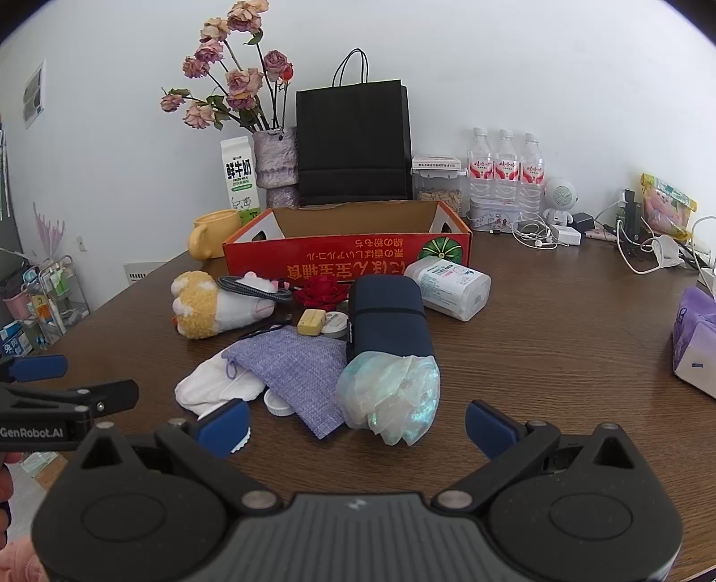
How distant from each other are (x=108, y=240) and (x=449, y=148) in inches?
56.56

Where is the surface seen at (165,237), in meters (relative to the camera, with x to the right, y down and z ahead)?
(-0.720, -0.318, 1.064)

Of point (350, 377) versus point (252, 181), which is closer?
point (350, 377)

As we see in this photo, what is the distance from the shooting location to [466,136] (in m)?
0.67

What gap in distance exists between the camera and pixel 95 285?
1.35 m

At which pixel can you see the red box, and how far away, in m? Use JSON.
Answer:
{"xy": [344, 264], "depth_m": 0.422}

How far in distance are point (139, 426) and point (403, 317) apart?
259 mm

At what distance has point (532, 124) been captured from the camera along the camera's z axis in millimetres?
601

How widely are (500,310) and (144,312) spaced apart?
1.598 ft

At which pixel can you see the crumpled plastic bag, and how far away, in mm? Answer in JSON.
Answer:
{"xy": [389, 394], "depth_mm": 194}

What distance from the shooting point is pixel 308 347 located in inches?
11.11

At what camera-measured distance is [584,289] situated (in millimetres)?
406

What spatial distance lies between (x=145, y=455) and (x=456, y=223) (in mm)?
471

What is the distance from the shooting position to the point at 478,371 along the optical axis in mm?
279

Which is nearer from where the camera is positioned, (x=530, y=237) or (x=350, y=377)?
(x=350, y=377)

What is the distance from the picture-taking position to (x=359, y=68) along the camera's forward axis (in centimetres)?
63.2

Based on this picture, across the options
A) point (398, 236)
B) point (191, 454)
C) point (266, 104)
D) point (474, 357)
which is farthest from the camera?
point (266, 104)

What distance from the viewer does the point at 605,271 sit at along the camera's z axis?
465 millimetres

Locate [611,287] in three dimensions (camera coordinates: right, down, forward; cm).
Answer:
(39.9, -5.7, 41.1)
